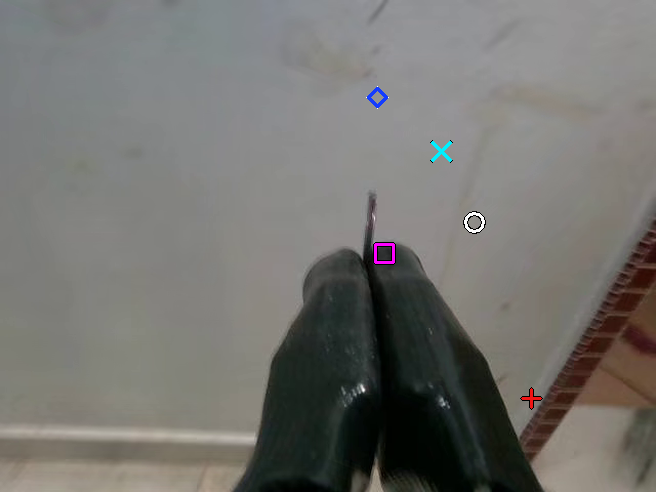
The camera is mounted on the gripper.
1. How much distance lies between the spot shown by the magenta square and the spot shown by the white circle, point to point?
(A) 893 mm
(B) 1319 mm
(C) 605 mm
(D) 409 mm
C
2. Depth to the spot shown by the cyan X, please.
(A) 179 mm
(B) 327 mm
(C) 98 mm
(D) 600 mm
D
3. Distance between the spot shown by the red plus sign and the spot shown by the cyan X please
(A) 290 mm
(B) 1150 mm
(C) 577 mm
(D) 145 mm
C
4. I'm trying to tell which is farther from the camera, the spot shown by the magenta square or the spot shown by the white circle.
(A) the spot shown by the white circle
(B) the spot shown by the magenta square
A
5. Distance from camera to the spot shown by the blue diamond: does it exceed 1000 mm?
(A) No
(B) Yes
A
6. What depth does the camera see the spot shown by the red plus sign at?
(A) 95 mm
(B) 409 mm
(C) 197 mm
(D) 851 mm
D
